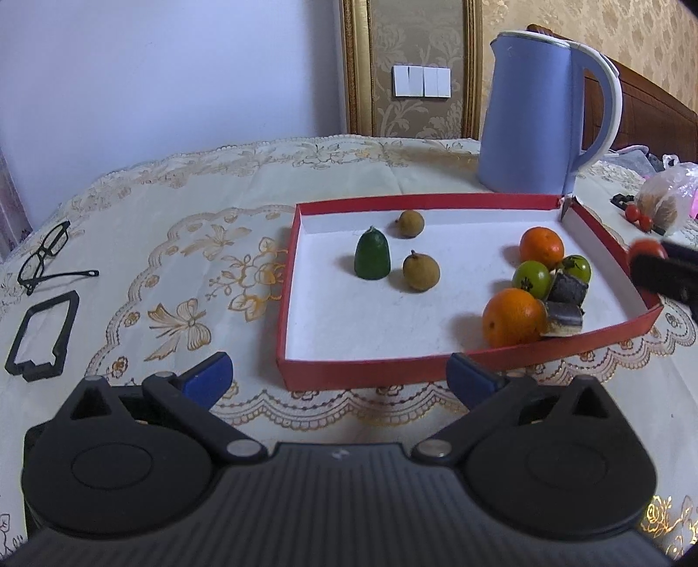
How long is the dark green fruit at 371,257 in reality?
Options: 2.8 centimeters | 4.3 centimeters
4.3 centimeters
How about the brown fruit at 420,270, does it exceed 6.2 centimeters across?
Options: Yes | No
No
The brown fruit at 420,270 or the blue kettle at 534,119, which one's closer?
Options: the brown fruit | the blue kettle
the brown fruit
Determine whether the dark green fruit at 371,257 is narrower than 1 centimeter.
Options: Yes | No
No
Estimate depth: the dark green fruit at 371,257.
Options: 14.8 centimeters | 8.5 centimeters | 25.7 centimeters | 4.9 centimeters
25.7 centimeters
